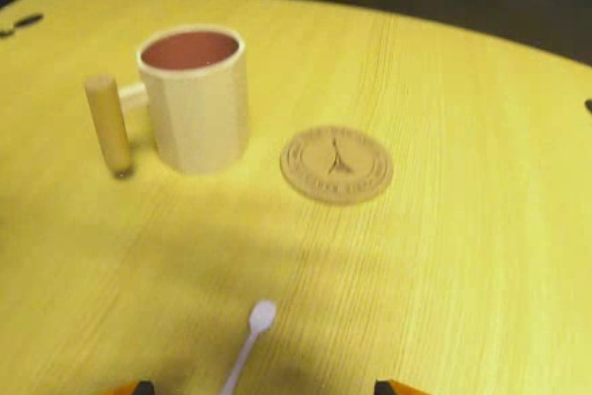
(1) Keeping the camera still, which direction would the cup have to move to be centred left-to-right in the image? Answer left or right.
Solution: Right.
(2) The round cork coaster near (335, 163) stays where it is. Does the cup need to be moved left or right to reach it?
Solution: Right.
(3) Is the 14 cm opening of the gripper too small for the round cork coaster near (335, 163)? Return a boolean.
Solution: False
